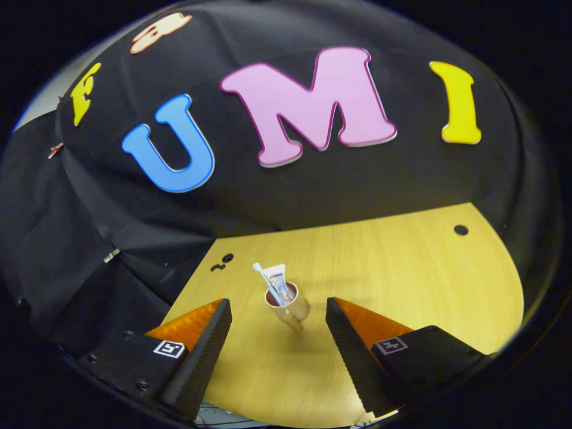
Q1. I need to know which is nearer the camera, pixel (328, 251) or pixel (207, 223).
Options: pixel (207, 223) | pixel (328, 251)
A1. pixel (328, 251)

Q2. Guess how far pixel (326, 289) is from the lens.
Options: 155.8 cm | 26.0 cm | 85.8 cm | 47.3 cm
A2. 47.3 cm

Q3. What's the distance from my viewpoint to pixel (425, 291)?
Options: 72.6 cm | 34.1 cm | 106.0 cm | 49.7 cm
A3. 34.1 cm

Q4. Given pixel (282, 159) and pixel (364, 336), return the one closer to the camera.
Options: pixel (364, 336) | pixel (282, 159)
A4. pixel (364, 336)

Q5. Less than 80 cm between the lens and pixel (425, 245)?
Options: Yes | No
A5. Yes

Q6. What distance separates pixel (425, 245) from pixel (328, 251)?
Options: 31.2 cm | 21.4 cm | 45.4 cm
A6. 31.2 cm

